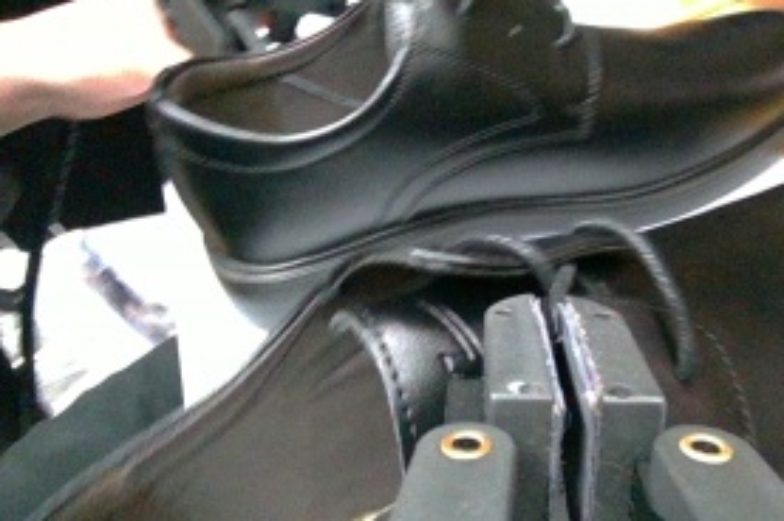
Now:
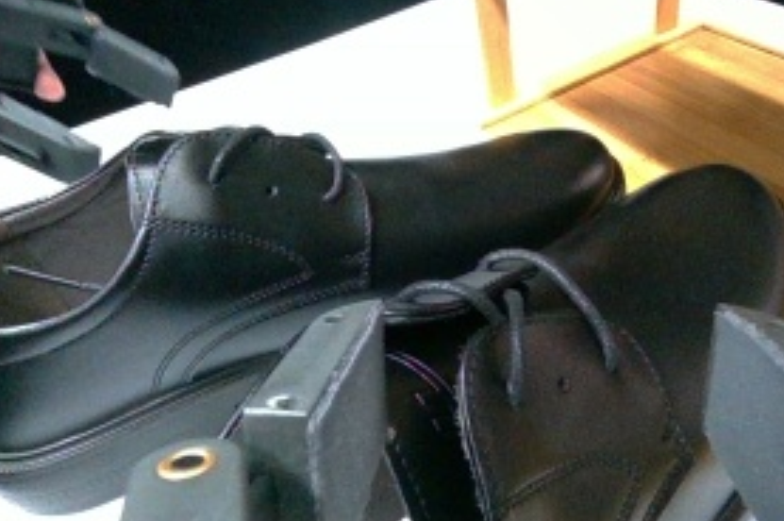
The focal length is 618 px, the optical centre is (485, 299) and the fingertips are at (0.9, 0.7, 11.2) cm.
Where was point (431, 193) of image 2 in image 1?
[651, 57]
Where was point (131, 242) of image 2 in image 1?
[389, 64]
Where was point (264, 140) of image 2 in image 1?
out of view
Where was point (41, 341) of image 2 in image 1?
[301, 153]
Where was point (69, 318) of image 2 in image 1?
[328, 133]
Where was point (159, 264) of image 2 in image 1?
[412, 87]
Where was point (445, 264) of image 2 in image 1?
[659, 129]
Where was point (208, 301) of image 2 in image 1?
[445, 131]
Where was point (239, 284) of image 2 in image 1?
[475, 117]
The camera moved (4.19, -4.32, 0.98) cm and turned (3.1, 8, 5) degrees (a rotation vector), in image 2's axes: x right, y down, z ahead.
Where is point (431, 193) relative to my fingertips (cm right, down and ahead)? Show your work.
In image 1: (651, 57)
Lens distortion: small
Without the rotation = (651, 57) rotated by (-3.1, -8, -5) degrees = (540, 91)
Parallax in x = 540 − 431 = 109 px
Pixels from centre = 540 − 485 = 55 px
Depth = (focal length × move right − pixels from centre × move ahead) ÷ parallax = (618 × 4.19 − 55 × 0.98) ÷ 109 = (2589.42 − 53.9) ÷ 109 = 2535.52 ÷ 109 = 23.3 cm
Right of the camera = (x − centre x) × depth ÷ focal length = (431 − 485) × 23.3 ÷ 618 = -2.0 cm
Down from the camera = (y − centre y) × depth ÷ focal length = (193 − 299) × 23.3 ÷ 618 = -4.0 cm
Offset = (right, down, depth) − fingertips = (-2.0, -4.0, 23.3) − (0.9, 0.7, 11.2) = (-2.9, -4.7, 12.1) cm
Would the fingertips close on that exact spot? no
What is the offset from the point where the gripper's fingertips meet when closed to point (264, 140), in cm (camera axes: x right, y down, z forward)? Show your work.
In image 1: out of view, so can't triangulate
Depth ≈ 20.5 cm
Right of the camera = (x − centre x) × depth ÷ focal length = (264 − 485) × 20.5 ÷ 618 = -7.3 cm
Down from the camera = (y − centre y) × depth ÷ focal length = (140 − 299) × 20.5 ÷ 618 = -5.3 cm
Offset = (right, down, depth) − fingertips = (-7.3, -5.3, 20.5) − (0.9, 0.7, 11.2) = (-8.2, -6.0, 9.3) cm
Would the fingertips close on that exact spot? no
